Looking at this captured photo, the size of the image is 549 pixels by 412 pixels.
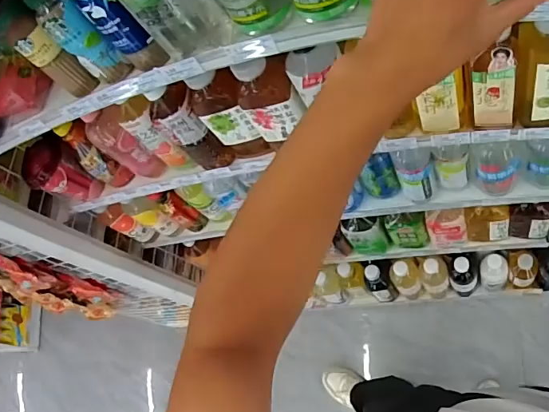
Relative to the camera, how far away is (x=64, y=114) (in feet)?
1.932

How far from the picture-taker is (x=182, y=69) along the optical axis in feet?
1.715

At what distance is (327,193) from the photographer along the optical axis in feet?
1.080

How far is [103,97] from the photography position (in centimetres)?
56.2

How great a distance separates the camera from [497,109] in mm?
568

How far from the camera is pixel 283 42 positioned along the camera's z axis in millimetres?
496

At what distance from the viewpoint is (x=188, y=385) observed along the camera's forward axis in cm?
31.6

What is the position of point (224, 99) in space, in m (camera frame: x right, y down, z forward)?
(-0.069, -0.138, 0.624)

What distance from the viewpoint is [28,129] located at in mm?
617

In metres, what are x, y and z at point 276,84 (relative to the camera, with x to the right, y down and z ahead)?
(-0.004, -0.149, 0.591)

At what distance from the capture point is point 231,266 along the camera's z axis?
335 mm
